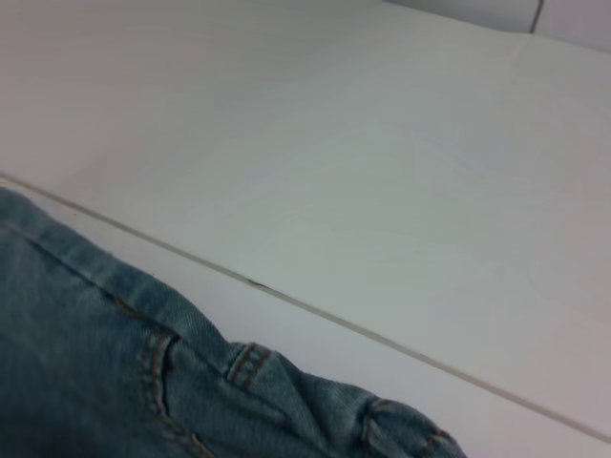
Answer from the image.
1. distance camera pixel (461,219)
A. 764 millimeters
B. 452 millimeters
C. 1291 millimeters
B
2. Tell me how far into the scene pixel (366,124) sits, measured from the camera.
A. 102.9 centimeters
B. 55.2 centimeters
B
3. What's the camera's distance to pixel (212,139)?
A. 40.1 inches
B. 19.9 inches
B
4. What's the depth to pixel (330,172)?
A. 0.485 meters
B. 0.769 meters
A
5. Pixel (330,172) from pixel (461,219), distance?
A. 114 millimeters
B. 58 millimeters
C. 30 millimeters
A
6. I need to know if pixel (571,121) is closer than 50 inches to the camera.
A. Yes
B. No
A
